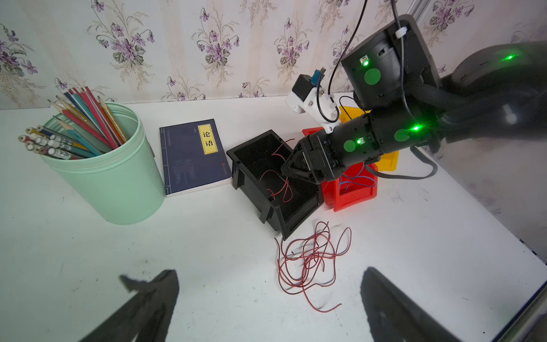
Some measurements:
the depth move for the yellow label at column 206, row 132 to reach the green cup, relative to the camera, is closer
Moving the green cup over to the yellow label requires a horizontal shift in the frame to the right.
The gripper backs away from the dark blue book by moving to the right.
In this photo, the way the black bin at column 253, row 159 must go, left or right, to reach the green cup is left.
